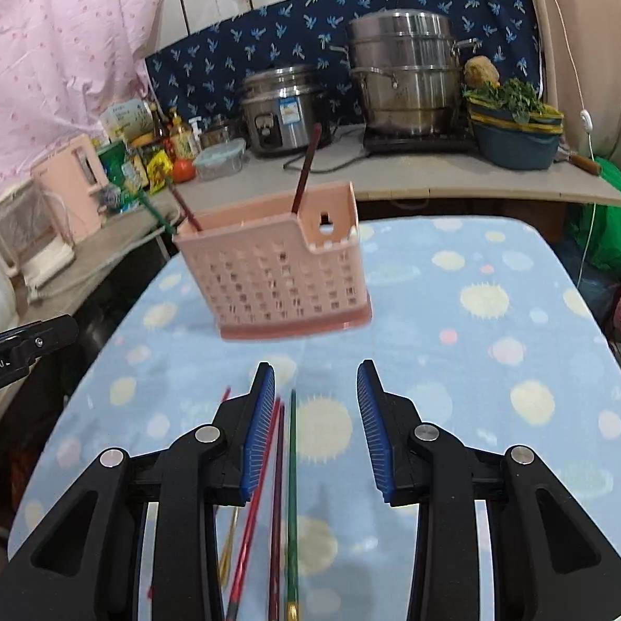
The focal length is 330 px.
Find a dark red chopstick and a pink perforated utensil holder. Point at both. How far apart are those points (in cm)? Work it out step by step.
Dark red chopstick: pixel (279, 443), depth: about 26.7 cm
Pink perforated utensil holder: pixel (274, 273), depth: about 31.8 cm
Offset in the image plane: about 15.4 cm
Depth offset = 31.8 - 26.7 = 5.1 cm
Total distance = sqrt(offset in the image plane^2 + depth offset^2) = sqrt(15.4^2 + 5.1^2) = 16.2 cm
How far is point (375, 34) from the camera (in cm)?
54.9
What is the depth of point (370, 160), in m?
0.727
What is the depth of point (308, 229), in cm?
35.4
